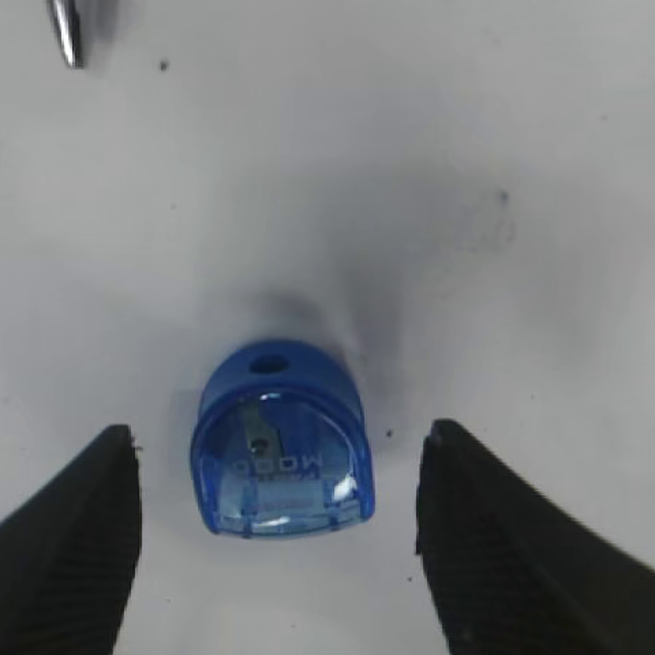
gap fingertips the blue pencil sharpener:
0.01 m
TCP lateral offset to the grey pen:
0.03 m to the left
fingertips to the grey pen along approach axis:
0.02 m
